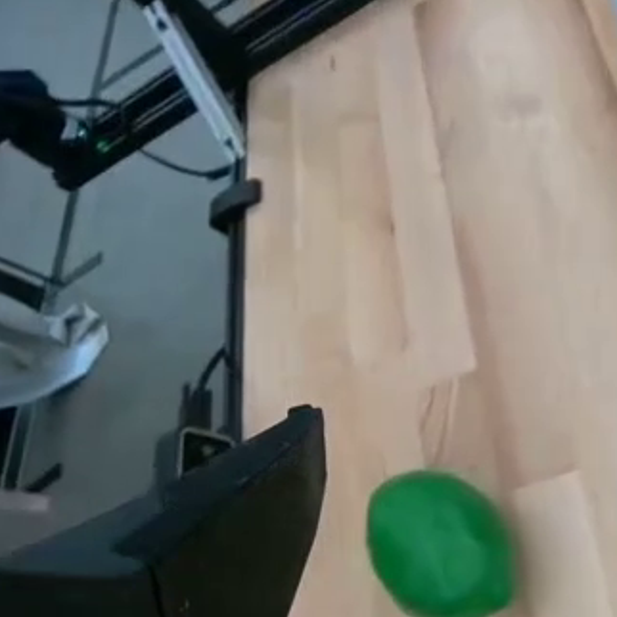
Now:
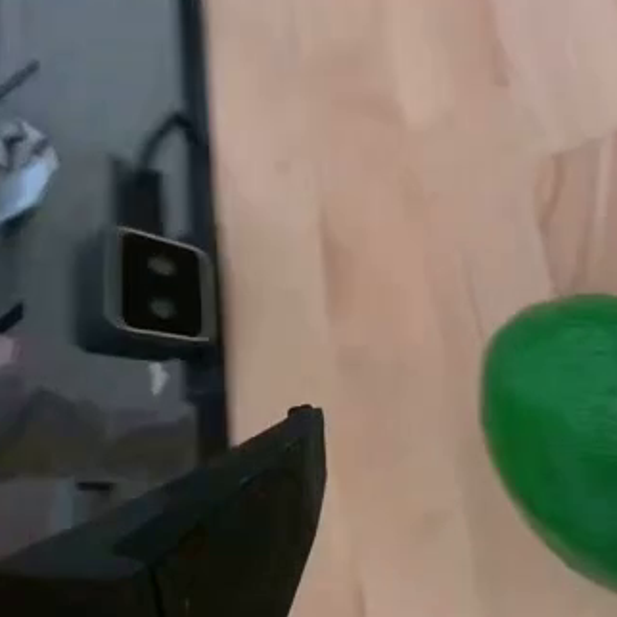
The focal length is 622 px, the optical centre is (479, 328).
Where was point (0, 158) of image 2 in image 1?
[60, 335]
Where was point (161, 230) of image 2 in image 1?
[209, 426]
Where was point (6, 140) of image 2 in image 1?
[67, 320]
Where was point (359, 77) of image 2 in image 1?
[330, 337]
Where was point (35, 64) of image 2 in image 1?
[99, 255]
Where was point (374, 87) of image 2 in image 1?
[338, 343]
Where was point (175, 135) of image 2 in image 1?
[220, 363]
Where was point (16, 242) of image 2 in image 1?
[62, 409]
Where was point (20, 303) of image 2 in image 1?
[58, 465]
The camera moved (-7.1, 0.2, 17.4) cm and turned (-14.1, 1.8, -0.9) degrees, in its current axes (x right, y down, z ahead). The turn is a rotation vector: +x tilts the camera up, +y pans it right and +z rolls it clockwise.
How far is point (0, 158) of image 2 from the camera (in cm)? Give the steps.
Same point in image 1: (60, 335)
Lens distortion: too large to triangulate
Depth ≈ 185.1 cm
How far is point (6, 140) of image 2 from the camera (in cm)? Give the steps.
Same point in image 1: (67, 320)
Lens distortion: too large to triangulate
Depth ≈ 187.5 cm
